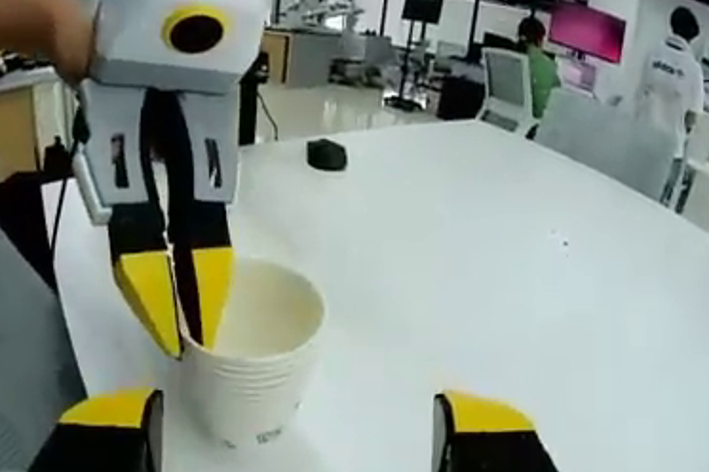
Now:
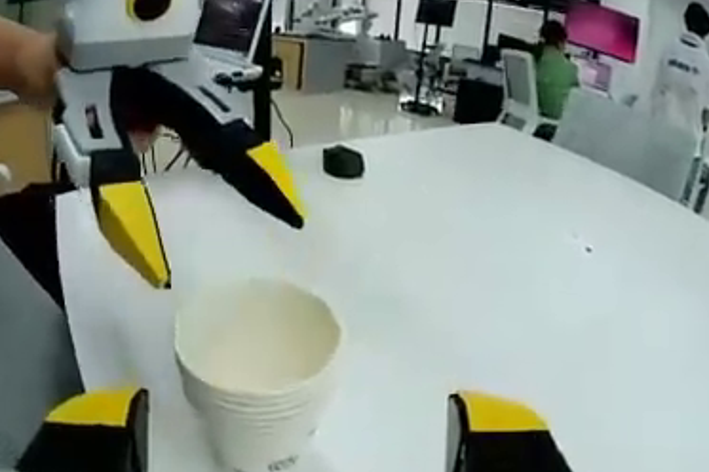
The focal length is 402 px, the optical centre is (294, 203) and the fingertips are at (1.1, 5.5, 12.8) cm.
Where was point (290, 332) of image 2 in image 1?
[277, 306]
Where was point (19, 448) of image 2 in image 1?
[22, 437]
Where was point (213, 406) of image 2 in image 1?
[207, 372]
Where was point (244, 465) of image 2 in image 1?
[233, 435]
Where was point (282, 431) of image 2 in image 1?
[269, 400]
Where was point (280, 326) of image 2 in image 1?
[268, 301]
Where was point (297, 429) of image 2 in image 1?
[284, 399]
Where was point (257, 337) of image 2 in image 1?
[249, 311]
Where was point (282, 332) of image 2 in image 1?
[269, 306]
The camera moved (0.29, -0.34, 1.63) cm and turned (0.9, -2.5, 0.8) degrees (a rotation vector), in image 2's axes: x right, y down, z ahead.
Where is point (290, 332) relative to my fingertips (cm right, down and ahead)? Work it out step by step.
In image 1: (277, 306)
Lens distortion: too large to triangulate
Depth by eye ≈ 18.5 cm
Right of the camera ≈ -0.2 cm
Down from the camera ≈ 6.1 cm
Offset = (right, down, depth) - fingertips = (-0.2, 6.1, 18.5) - (1.1, 5.5, 12.8) = (-1.3, 0.6, 5.7) cm
Between the fingers? no
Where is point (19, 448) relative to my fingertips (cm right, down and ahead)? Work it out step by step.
In image 1: (22, 437)
Lens distortion: too large to triangulate
Depth by eye ≈ 16.7 cm
Right of the camera ≈ -16.7 cm
Down from the camera ≈ 14.8 cm
Offset = (right, down, depth) - fingertips = (-16.7, 14.8, 16.7) - (1.1, 5.5, 12.8) = (-17.8, 9.3, 3.9) cm
Between the fingers? no
